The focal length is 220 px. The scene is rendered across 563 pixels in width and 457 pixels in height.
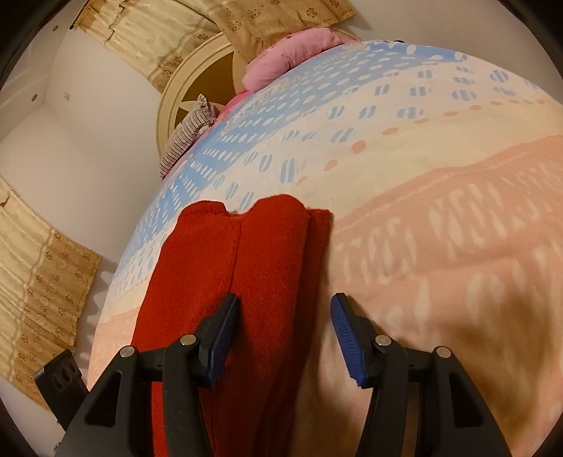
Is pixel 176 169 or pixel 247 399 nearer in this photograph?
pixel 247 399

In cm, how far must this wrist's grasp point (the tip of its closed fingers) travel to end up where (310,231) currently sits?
5.2

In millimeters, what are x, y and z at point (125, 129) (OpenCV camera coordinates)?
(-1507, -1083, 1441)

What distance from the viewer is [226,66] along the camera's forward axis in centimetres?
110.0

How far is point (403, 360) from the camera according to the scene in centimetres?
6.1

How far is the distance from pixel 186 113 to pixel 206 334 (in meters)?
1.839

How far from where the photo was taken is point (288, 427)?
0.288 feet

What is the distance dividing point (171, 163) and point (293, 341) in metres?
1.666

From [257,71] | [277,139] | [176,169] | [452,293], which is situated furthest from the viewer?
[176,169]

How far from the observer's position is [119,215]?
5.655ft

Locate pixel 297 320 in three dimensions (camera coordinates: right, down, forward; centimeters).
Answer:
(0.8, 4.5, 12.1)

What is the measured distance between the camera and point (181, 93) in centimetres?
123.7

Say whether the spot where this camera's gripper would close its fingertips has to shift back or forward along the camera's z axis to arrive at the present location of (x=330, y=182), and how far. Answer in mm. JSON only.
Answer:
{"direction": "forward", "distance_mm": 46}

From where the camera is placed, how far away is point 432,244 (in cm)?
9.3

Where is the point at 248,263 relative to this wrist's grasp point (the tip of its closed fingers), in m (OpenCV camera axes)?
(-0.022, -0.024, 0.002)

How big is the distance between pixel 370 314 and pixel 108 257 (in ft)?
7.159

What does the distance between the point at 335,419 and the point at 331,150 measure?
21.7 centimetres

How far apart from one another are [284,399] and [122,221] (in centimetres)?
232.7

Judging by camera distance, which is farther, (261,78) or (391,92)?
(261,78)

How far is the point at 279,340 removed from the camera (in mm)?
105

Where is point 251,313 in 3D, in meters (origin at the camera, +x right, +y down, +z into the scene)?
(-0.017, 0.038, 0.112)

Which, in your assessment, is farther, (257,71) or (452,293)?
(257,71)

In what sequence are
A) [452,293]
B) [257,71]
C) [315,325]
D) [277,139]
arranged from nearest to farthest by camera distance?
1. [452,293]
2. [315,325]
3. [277,139]
4. [257,71]

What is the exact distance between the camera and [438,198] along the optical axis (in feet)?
0.332

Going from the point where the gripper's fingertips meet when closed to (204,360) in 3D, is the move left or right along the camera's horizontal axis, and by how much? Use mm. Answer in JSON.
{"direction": "left", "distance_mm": 31}

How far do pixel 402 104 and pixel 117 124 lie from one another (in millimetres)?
2322

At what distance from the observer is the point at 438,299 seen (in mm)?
80
